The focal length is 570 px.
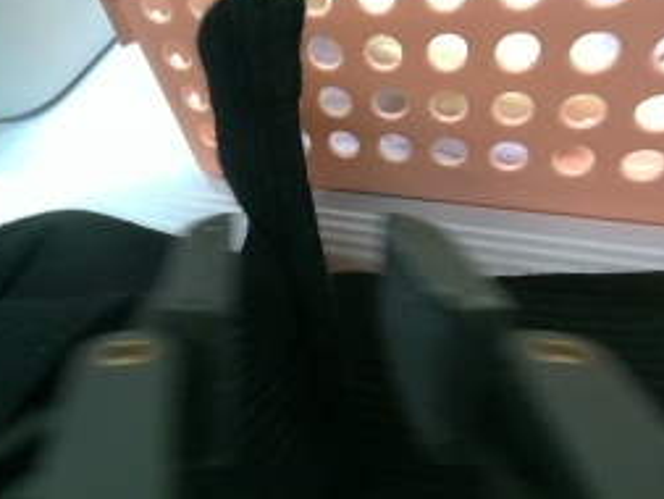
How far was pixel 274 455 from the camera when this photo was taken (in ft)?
0.343

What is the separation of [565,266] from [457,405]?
0.091 m

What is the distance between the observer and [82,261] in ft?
0.578

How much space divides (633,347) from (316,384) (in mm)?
64

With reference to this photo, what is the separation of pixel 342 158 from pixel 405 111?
0.091 feet

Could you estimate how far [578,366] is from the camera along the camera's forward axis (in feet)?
0.227

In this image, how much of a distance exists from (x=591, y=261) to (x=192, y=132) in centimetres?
12.2

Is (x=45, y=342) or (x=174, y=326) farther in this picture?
(x=45, y=342)

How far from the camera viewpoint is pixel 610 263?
6.04 inches

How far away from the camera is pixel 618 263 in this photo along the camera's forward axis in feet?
0.502

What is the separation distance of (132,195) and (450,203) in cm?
11.2

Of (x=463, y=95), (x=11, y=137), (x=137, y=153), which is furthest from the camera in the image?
(x=11, y=137)

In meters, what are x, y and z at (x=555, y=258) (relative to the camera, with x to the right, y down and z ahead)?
(0.058, 0.002, 0.157)

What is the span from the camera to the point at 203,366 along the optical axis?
69 mm

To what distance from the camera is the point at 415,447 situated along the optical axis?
0.341 feet

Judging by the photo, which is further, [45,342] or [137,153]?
[137,153]

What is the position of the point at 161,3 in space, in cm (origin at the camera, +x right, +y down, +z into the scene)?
(-4.5, -6.6, 14.6)

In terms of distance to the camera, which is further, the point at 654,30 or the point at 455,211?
the point at 455,211

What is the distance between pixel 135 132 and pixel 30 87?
0.198ft

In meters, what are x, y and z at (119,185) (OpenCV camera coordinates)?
(-0.081, -0.024, 0.209)

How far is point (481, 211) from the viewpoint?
0.170 m

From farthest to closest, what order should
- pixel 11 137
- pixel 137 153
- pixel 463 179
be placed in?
pixel 11 137 → pixel 137 153 → pixel 463 179

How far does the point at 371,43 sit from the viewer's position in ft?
0.449
